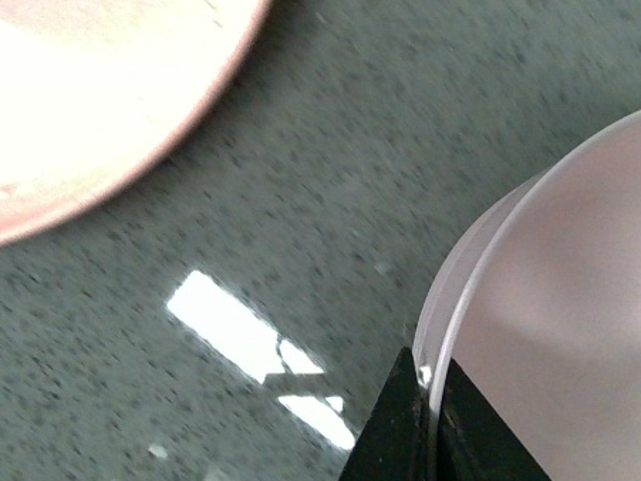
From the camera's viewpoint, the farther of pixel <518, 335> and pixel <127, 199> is pixel <127, 199>.
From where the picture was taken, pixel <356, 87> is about 18.1 centimeters away.
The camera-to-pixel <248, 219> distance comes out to 18.2 centimeters.
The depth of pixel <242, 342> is 17.9 centimeters.
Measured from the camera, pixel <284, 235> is 18.0 centimeters away.
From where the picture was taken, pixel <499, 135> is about 17.3 centimeters away.
